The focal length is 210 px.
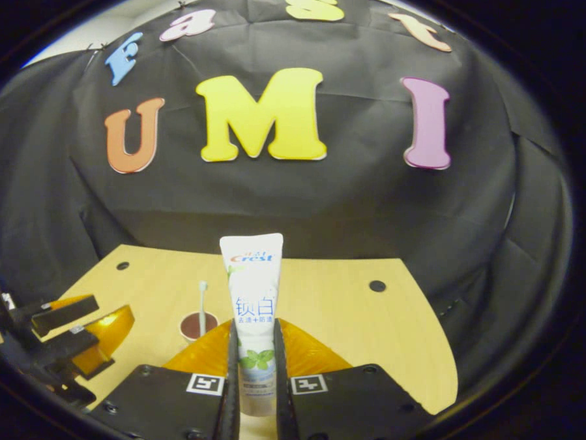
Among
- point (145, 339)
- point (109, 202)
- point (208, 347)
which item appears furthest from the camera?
point (109, 202)

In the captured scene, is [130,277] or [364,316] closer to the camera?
[364,316]

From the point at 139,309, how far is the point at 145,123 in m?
0.67

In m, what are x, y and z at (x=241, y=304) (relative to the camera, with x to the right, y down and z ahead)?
(-0.032, 0.062, 0.121)

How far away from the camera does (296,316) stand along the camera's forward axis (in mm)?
451

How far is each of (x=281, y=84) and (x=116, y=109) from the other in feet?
2.06

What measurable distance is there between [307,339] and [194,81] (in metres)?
0.72

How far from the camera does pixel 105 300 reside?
389 millimetres

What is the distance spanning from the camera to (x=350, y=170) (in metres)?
0.53

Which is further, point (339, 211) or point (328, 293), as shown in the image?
point (339, 211)

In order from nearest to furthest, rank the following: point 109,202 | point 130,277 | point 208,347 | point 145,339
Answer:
point 208,347
point 145,339
point 130,277
point 109,202

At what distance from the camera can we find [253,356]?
10.2cm

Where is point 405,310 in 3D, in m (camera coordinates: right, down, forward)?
(0.318, 0.267, 0.451)

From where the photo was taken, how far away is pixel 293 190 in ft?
1.90

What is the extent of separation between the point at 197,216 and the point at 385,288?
0.64m

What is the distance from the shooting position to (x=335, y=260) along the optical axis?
68.7 centimetres

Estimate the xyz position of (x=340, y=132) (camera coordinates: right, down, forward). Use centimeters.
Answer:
(13.4, -26.1, 49.6)

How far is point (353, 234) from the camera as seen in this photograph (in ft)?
2.08

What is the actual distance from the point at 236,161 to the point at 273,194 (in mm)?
151

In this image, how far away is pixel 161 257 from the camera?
631mm

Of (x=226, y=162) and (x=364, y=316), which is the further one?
(x=226, y=162)

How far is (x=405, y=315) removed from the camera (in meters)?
0.43

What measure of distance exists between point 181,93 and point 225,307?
0.73 metres
